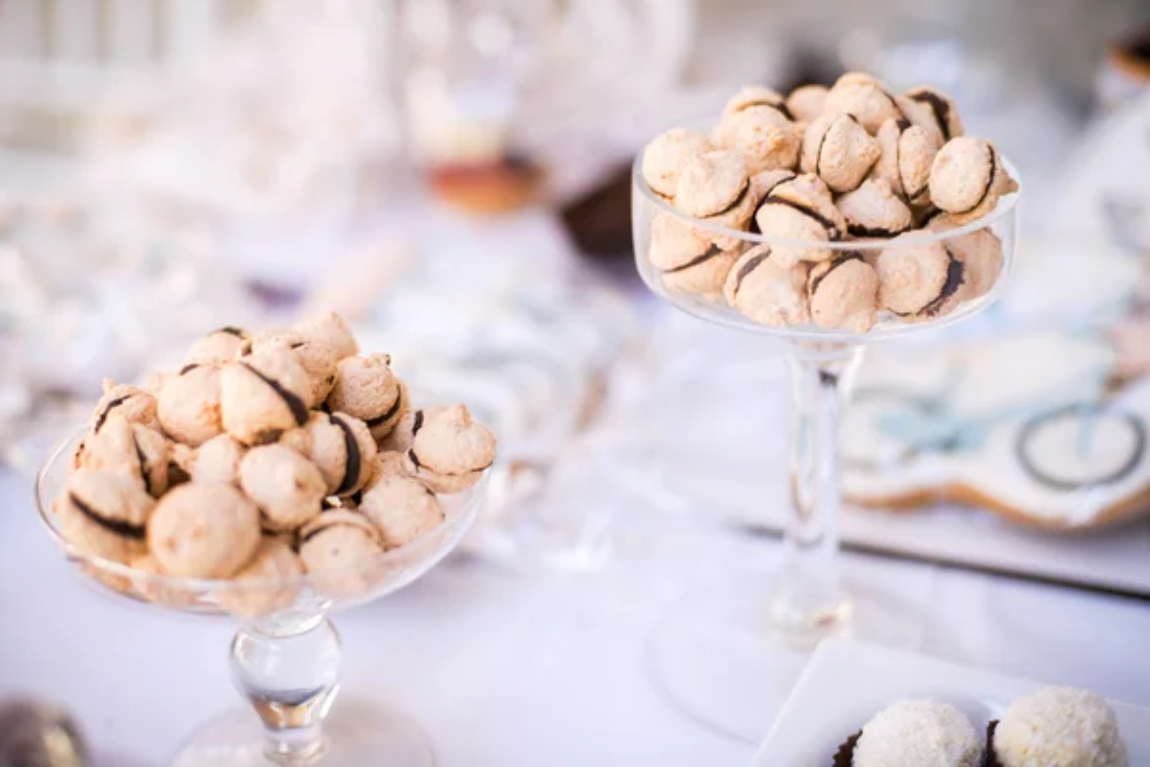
Measured along its longest side, the larger of the glass stand base @ column 758, row 649 and the glass bowl of cookies @ column 828, row 292 is the glass bowl of cookies.
The real-world width of the round cookie @ column 204, row 530 is close to 3.3cm.
The longest visible dimension of the glass stand stem @ column 815, row 497 is 11.8cm.
The glass stand stem @ column 815, row 497 is roughly 1.8cm across.
The camera is separated from the glass stand base @ column 758, row 649 by 73.2cm.
